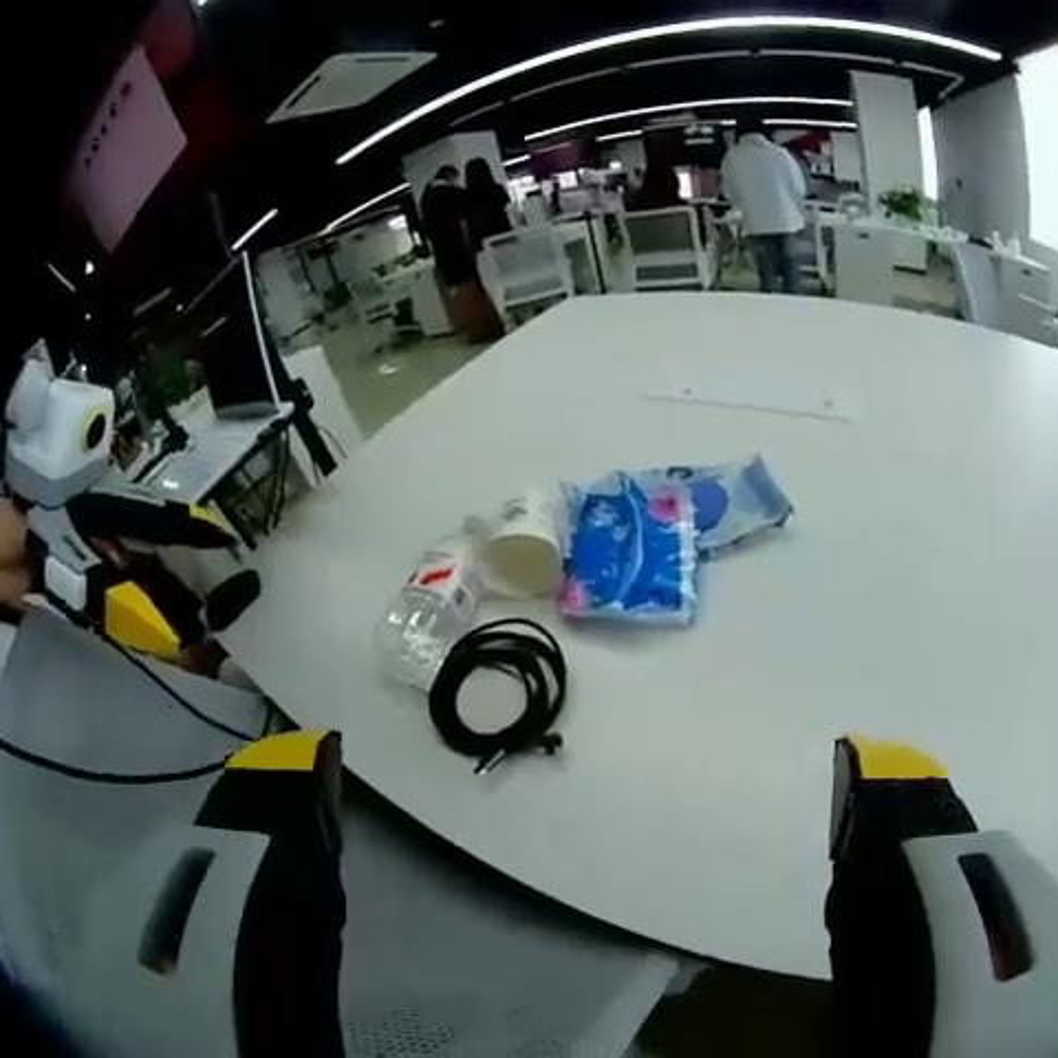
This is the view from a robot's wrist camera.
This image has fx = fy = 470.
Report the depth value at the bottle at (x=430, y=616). It's about 35.6 centimetres away.
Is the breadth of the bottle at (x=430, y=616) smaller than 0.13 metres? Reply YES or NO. YES
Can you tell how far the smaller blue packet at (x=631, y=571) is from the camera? The smaller blue packet at (x=631, y=571) sits about 35.8 centimetres away.
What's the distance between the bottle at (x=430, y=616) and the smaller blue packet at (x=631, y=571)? The distance is about 16.4 centimetres.
